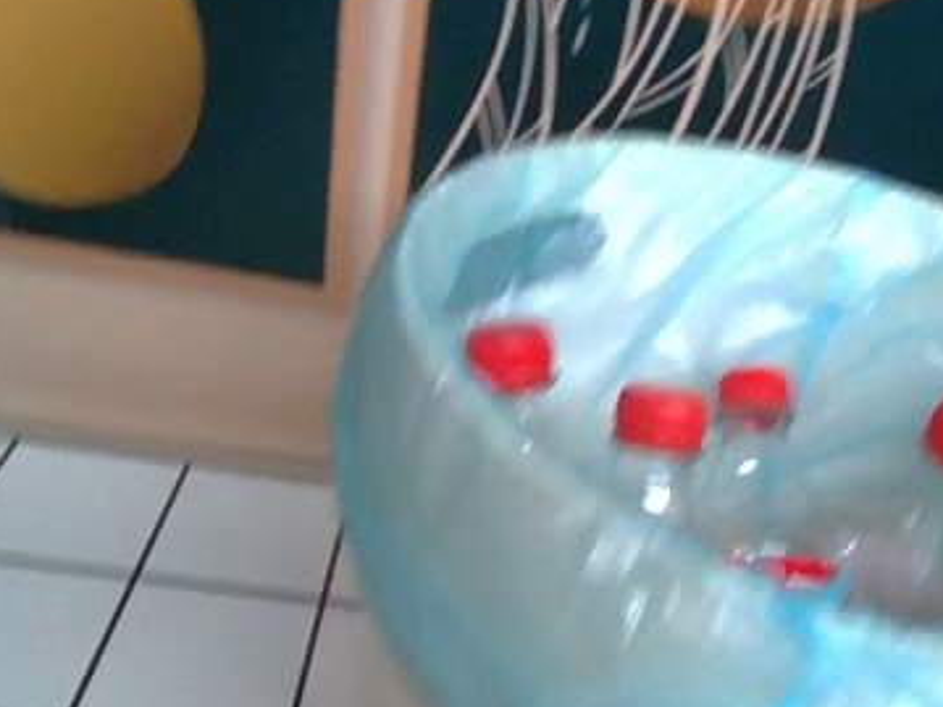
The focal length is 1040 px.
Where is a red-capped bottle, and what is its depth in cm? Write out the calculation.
Pixel: (660, 424)
Endpoints: (613, 439), (698, 460)
Size in pixels = √((698 - 613)² + (460 - 439)²) = 88 px
Actual size ≈ 2.8 cm
Depth = focal length · actual size / size in pixels = 1040 · 2.8 / 88 = 33.1 cm
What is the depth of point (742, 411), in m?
0.418
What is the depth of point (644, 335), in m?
0.414
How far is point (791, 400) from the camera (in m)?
0.420
